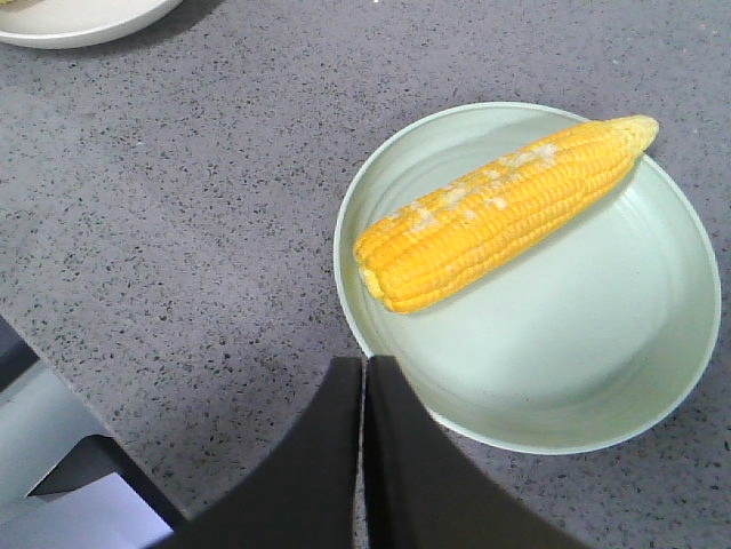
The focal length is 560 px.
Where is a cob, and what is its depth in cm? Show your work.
Location: (503, 212)
Edges: (488, 163), (534, 244)
Apparent span = √((534 - 488)² + (244 - 163)²) = 93 px
Real span ≈ 4.7 cm
Distance from the camera = focal length · real span / apparent span = 560 · 4.7 / 93 = 28.3 cm
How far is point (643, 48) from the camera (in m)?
0.385
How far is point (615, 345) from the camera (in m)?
0.287
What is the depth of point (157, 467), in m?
0.257
